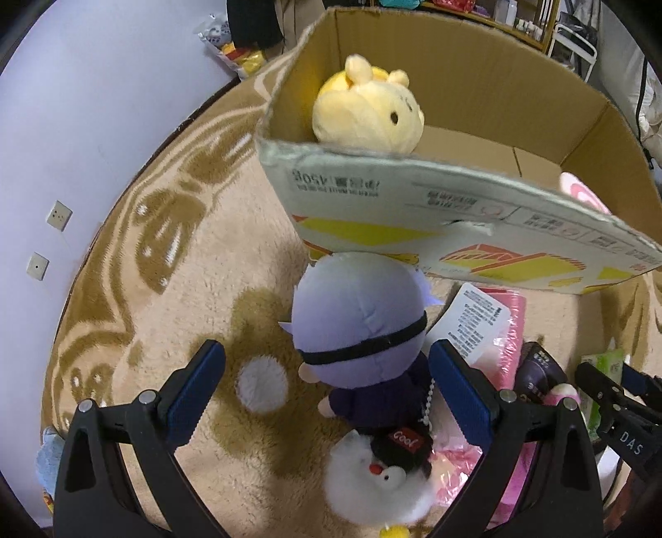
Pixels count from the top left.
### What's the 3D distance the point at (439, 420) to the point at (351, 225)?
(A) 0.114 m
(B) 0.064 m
A

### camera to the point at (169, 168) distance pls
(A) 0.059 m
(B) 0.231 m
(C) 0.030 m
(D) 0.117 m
B

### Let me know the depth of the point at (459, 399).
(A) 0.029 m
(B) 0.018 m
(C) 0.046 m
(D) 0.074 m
D

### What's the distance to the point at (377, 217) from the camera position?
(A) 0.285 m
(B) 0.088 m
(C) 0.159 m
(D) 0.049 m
B

